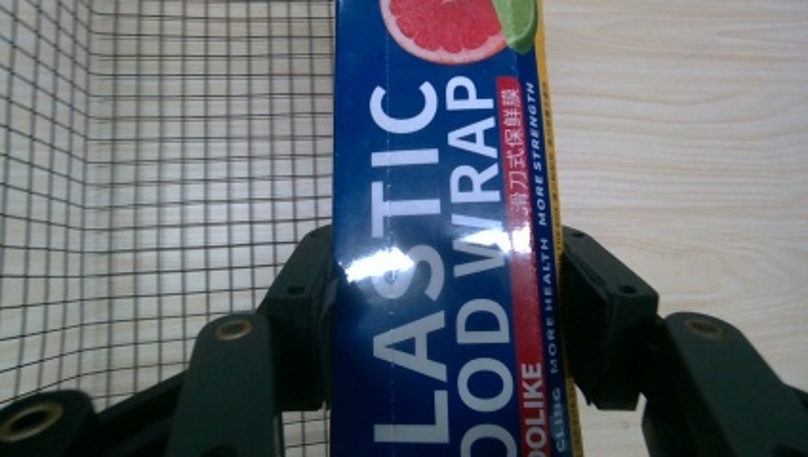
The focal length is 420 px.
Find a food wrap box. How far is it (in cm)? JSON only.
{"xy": [452, 385], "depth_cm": 7.8}
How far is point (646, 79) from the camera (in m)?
0.295
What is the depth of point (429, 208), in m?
0.085
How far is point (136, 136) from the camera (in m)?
0.243
